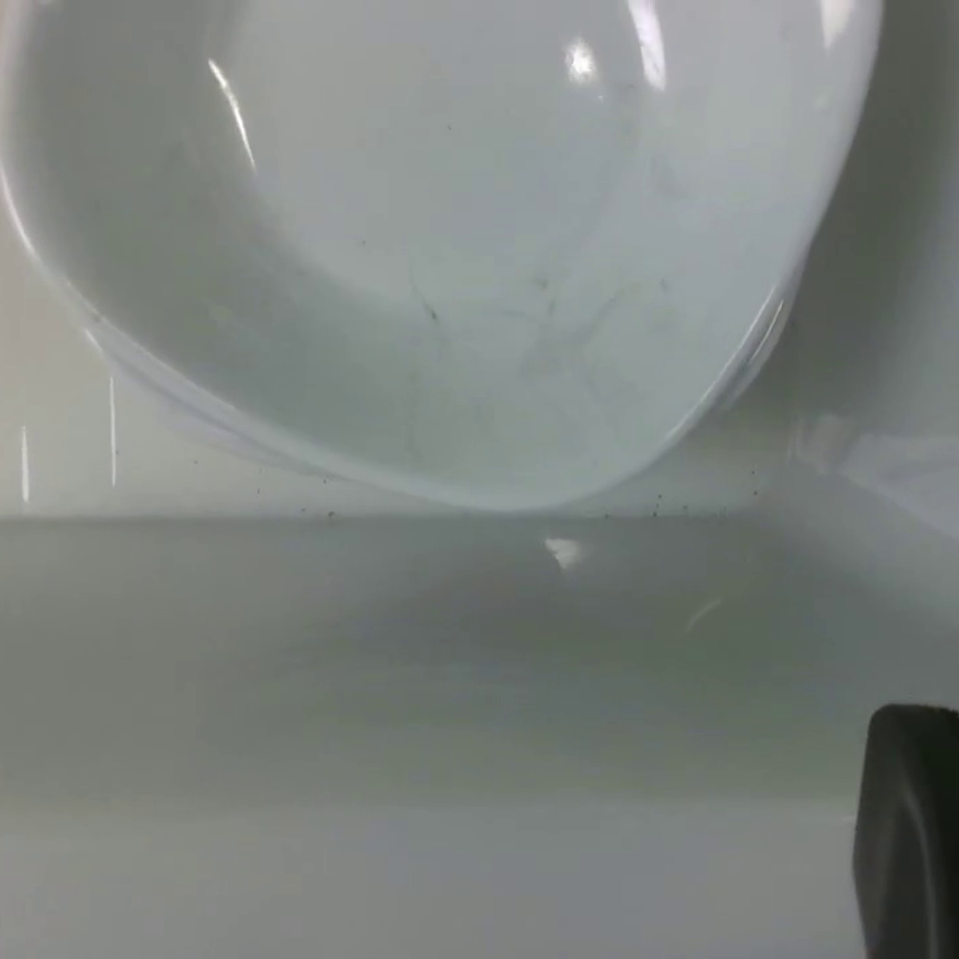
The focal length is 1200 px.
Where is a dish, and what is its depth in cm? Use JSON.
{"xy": [468, 268], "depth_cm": 20.3}
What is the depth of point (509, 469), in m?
0.19
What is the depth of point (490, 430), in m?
0.20
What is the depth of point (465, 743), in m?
0.18
